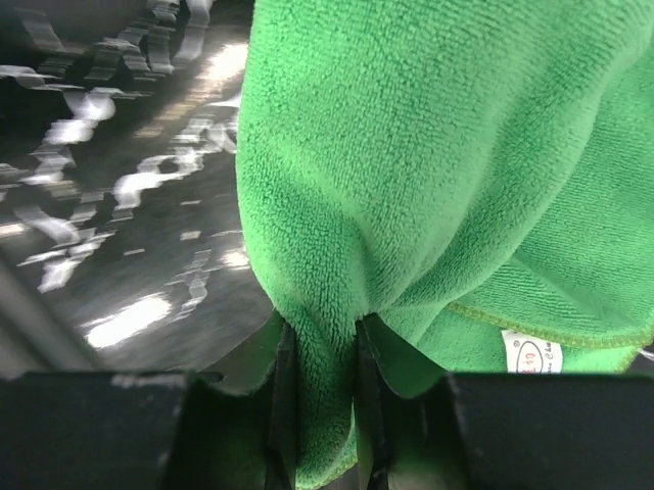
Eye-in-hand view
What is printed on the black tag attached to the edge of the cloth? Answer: The tag is white, not black.
Estimate depth: the green towel at (429, 154). Answer: 4.2 in
What's the depth of the spot at (603, 119) in this frame? Answer: 5.3 in
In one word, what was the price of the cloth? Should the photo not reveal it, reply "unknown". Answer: Unknown
Range to the spot at (183, 84)? Answer: 6.2 in
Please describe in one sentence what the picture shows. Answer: A dark two-fingered gripper is pinching a bunched green cloth with a small white tag, above a dark, shiny surface with bright reflections.
